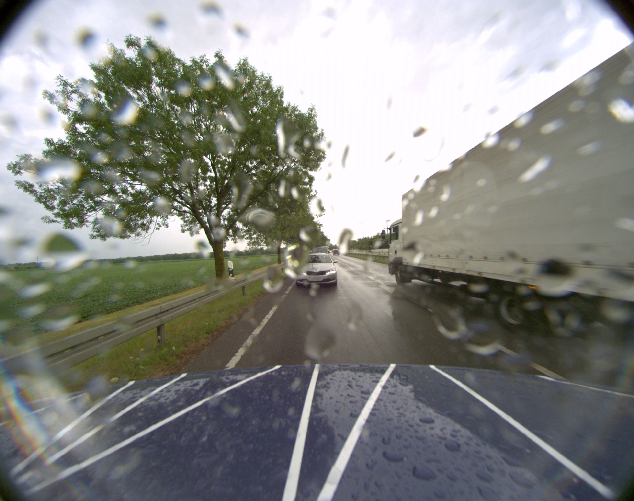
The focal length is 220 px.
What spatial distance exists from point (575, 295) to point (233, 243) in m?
18.9

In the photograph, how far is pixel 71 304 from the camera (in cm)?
1424

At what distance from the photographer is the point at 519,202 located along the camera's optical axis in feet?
11.0

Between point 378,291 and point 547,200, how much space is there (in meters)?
5.85

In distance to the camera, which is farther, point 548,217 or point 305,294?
point 305,294

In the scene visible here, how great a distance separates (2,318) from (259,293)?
14.9 m

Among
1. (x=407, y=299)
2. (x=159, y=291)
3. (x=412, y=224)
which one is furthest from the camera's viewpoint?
(x=159, y=291)

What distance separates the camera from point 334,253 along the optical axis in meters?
65.9

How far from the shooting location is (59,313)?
12.2m

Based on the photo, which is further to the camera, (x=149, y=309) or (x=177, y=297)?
(x=177, y=297)

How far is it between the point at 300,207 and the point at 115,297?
47.5 feet

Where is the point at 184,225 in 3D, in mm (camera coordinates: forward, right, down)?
(16613, -9998, -2042)

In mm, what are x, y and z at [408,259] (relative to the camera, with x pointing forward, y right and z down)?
(7994, 3224, 246)

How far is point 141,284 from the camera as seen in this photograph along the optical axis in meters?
22.8

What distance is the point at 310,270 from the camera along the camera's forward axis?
30.2 ft

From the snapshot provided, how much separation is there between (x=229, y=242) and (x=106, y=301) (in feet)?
28.4

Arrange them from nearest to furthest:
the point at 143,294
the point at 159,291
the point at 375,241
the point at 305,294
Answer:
the point at 305,294, the point at 143,294, the point at 159,291, the point at 375,241

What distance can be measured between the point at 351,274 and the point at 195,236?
1216 cm

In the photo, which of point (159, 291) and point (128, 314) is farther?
point (159, 291)

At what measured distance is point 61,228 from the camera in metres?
8.63

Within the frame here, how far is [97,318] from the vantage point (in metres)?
11.3

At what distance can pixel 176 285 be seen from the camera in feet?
65.1

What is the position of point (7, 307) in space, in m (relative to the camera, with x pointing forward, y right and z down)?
(14.47, -20.21, 3.56)
